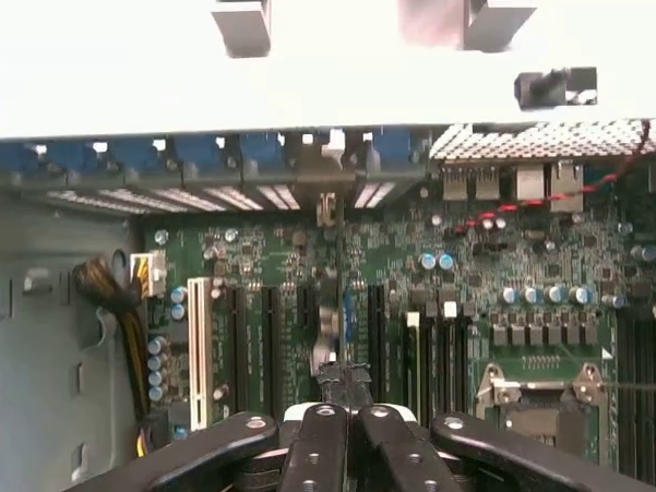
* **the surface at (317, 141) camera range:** 14.3 centimetres
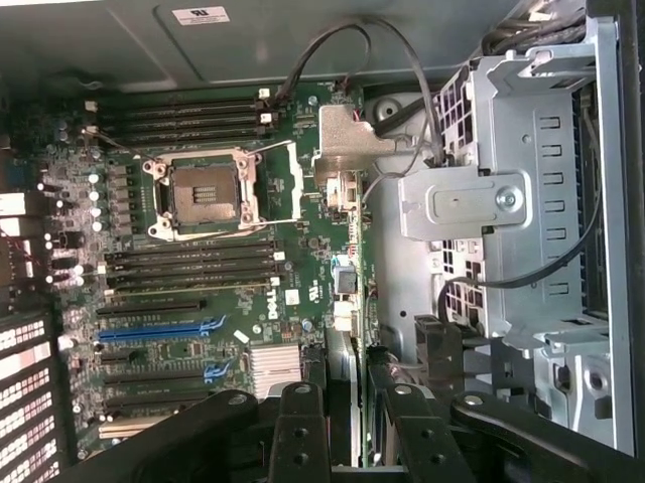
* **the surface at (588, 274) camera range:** 27.0 centimetres
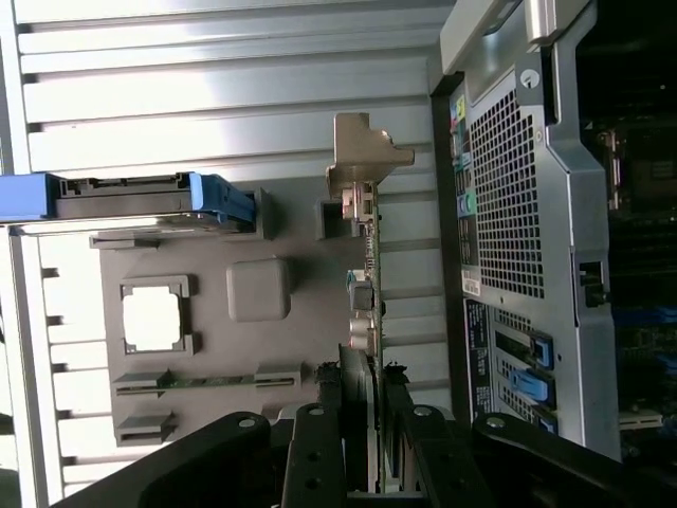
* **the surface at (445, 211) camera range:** 32.8 centimetres
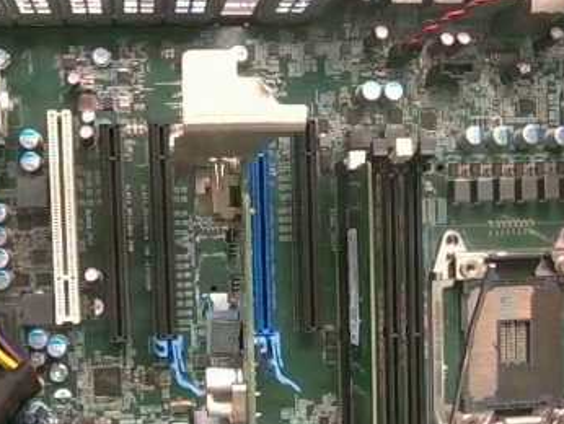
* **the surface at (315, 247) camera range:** 27.7 centimetres
